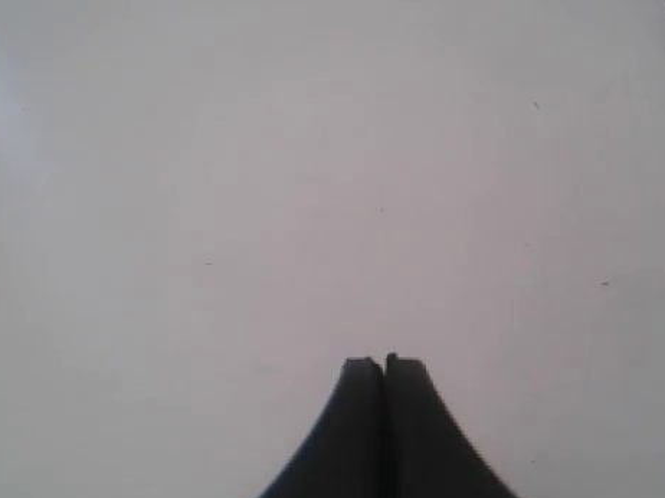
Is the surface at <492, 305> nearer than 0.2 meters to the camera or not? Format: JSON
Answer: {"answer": false}
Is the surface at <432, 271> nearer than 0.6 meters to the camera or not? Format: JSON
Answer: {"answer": true}
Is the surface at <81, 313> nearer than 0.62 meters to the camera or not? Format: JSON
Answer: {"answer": true}
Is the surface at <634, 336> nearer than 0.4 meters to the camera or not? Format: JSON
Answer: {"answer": true}
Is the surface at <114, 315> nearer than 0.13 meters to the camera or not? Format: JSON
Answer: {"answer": false}
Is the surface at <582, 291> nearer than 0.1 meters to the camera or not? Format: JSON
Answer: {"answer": false}
